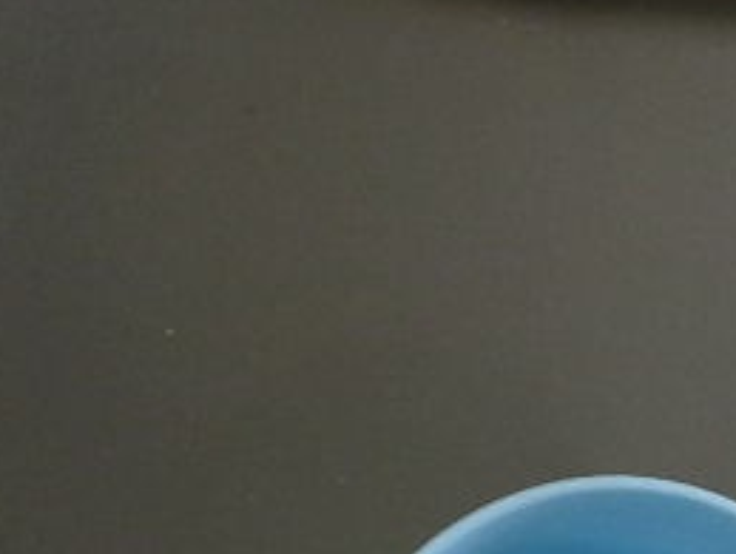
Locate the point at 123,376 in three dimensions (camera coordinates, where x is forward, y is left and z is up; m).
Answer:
(0.268, 0.048, -0.020)

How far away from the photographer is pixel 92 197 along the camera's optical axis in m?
0.281

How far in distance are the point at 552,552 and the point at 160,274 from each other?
113mm

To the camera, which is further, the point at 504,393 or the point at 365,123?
the point at 365,123

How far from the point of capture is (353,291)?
269 mm

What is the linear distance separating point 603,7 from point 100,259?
120mm

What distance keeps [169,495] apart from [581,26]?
130 mm

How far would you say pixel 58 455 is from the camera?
0.265 meters

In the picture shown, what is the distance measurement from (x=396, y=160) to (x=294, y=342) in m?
0.044

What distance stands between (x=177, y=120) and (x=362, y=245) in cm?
4.9

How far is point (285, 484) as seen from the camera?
0.849 ft

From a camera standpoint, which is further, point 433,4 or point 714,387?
point 433,4

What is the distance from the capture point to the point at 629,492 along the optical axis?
0.563ft

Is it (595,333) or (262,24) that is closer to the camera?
(595,333)

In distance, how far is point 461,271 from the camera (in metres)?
0.268

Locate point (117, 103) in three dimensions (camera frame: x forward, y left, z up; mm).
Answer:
(287, 53, 37)

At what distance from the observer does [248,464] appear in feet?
0.855

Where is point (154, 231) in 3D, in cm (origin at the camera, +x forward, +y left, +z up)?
(27.7, 4.3, 0.9)

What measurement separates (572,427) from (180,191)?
0.095 metres

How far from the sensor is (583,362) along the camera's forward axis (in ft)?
0.854

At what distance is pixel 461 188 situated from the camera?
274 mm
